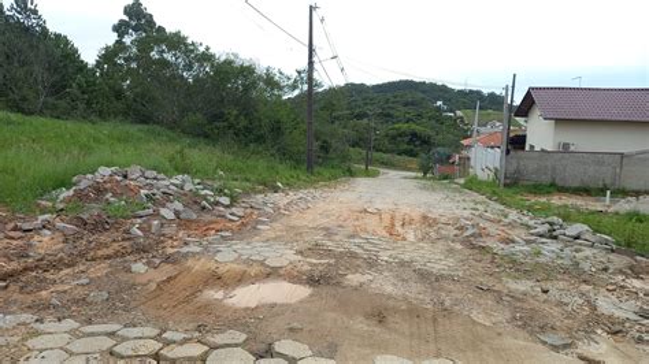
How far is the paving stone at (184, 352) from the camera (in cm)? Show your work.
Edges: (158, 352), (209, 349)
Real size ≈ 34.6 cm
Apparent size = √((209 - 158)² + (352 - 349)²) = 51 px
Focal length ≈ 510 px
Depth = focal length × real size / apparent size = 510 × 34.6 / 51 = 346.0 cm
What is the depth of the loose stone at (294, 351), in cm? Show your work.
Edges: (271, 344), (312, 355)
Real size ≈ 29.3 cm
Apparent size = √((312 - 271)² + (355 - 344)²) = 42 px
Depth = focal length × real size / apparent size = 510 × 29.3 / 42 = 355.8 cm
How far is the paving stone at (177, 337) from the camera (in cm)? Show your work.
Edges: (161, 335), (192, 338)
Real size ≈ 22.6 cm
Apparent size = √((192 - 161)² + (338 - 335)²) = 31 px
Depth = focal length × real size / apparent size = 510 × 22.6 / 31 = 371.8 cm
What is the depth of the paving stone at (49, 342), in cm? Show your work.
Edges: (25, 343), (72, 338)
Real size ≈ 33.5 cm
Apparent size = √((72 - 25)² + (343 - 338)²) = 47 px
Depth = focal length × real size / apparent size = 510 × 33.5 / 47 = 363.5 cm
